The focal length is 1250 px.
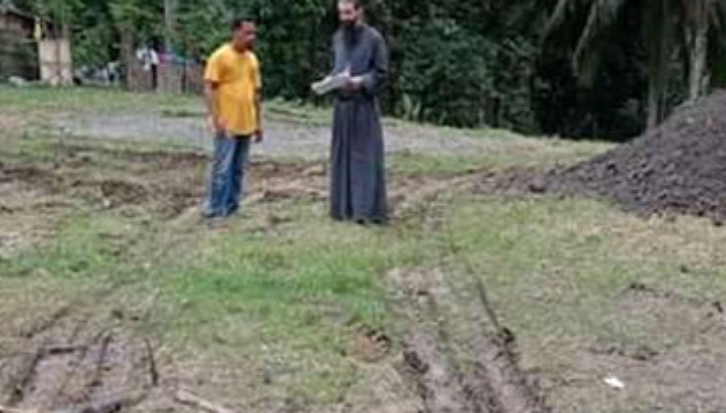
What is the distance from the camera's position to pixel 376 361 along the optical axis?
5553 millimetres

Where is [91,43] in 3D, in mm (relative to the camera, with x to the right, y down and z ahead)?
(-4779, -2887, 22248)

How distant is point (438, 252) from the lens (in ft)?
26.6

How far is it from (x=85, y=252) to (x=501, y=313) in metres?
2.77

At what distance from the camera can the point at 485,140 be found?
16015 millimetres

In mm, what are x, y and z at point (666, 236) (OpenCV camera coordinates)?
(2093, 209, 8584)

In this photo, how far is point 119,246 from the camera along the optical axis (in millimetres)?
8131

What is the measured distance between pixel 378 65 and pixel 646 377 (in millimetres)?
3732

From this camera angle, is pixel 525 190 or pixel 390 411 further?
pixel 525 190

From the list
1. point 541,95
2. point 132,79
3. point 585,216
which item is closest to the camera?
point 585,216

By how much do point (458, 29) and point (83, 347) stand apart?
19.6 m

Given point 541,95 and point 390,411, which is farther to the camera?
point 541,95

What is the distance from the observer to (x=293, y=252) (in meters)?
7.75

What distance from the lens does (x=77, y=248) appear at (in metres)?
7.96

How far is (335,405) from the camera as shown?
4.91 m

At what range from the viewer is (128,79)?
22300 mm

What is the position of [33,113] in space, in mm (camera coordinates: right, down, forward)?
(-4249, -1204, 16363)

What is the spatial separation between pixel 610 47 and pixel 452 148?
1285 centimetres

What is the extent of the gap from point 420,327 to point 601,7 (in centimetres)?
1811

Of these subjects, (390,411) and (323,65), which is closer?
(390,411)

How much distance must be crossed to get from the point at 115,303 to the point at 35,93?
13.5 m

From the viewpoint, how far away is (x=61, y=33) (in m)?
21.9

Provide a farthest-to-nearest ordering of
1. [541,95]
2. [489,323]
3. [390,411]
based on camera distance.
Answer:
[541,95] > [489,323] > [390,411]
